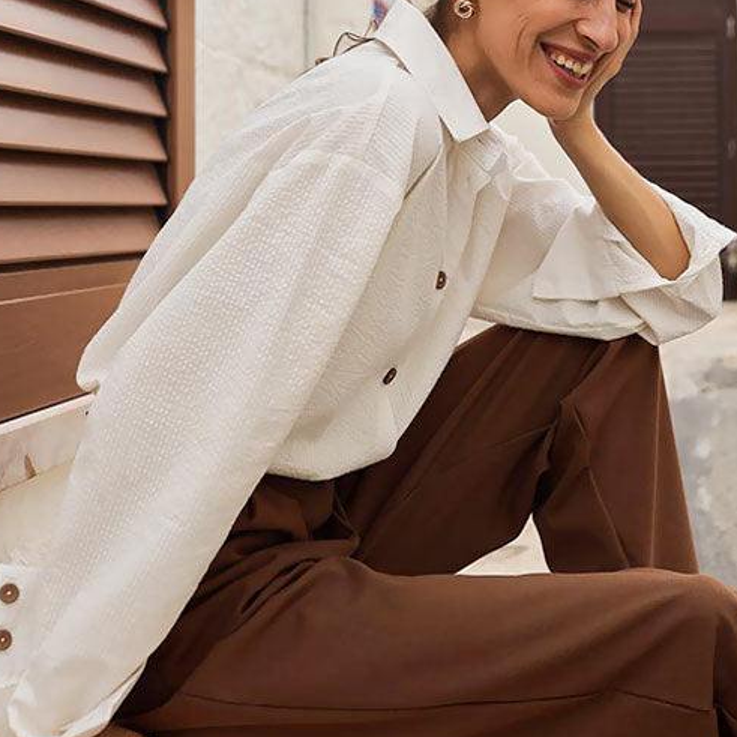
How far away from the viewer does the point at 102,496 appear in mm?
1416

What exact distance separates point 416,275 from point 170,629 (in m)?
0.56

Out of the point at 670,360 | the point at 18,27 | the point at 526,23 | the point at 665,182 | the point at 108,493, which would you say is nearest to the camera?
the point at 108,493

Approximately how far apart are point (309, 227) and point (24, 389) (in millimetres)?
978

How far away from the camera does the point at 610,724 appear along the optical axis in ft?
4.92

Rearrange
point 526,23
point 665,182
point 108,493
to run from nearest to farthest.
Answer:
1. point 108,493
2. point 526,23
3. point 665,182

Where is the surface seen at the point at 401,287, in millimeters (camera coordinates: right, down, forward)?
(44, -106, 1672)

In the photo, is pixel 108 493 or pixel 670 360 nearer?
pixel 108 493

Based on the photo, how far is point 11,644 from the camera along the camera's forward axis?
1.53m

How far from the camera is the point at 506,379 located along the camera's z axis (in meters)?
1.98

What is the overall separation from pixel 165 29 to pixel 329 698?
178 cm

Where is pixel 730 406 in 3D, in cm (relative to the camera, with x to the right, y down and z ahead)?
(156, 16, 542)

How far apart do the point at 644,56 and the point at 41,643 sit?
961cm

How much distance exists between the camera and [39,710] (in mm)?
1408

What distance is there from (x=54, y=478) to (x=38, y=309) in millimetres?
351

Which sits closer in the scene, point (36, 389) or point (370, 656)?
point (370, 656)

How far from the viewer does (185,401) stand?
1428mm

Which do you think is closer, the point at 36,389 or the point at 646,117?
the point at 36,389

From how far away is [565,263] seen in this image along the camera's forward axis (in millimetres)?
2018

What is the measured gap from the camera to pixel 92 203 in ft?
8.22

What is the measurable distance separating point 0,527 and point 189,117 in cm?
111

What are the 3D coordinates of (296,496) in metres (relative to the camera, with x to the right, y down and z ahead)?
(-0.09, 0.17, 1.69)

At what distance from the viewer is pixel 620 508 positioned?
1.90m
